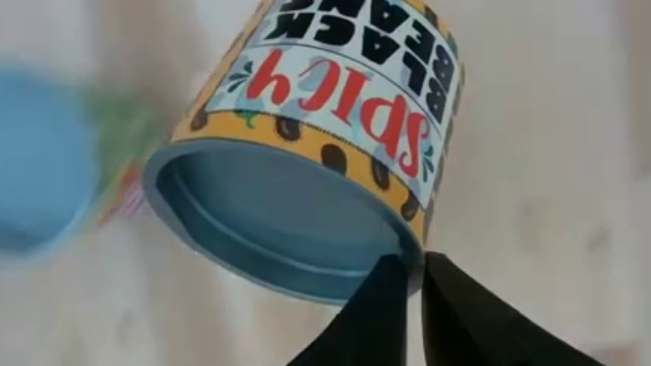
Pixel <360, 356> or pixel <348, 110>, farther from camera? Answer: pixel <348, 110>
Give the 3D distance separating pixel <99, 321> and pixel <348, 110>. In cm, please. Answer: approx. 18.9 centimetres
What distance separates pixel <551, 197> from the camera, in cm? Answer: approx. 20.4 centimetres
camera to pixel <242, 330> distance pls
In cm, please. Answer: approx. 22.2 centimetres
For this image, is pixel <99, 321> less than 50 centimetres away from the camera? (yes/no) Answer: yes
